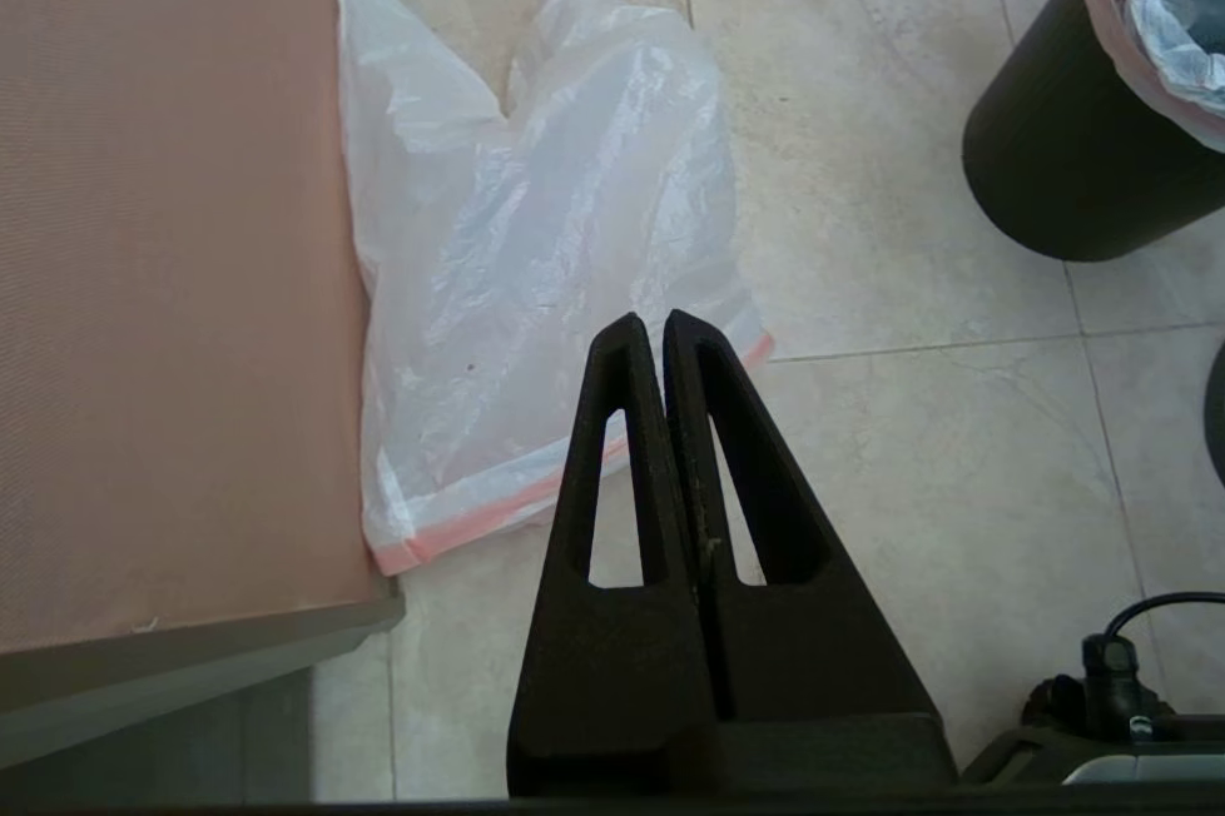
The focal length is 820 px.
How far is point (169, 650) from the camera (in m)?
0.324
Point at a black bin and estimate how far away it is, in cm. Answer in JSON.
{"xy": [1064, 167], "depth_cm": 62.9}
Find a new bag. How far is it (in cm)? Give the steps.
Pixel: (537, 264)
Edge pixels: (362, 275), (735, 254)
Span in pixels = √((735 − 362)² + (275 − 254)²) = 374 px
True span ≈ 27.2 cm
Depth = focal length × true span / span in pixels = 820 × 27.2 / 374 = 59.6 cm
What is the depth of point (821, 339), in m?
0.710
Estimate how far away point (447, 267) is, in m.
0.574
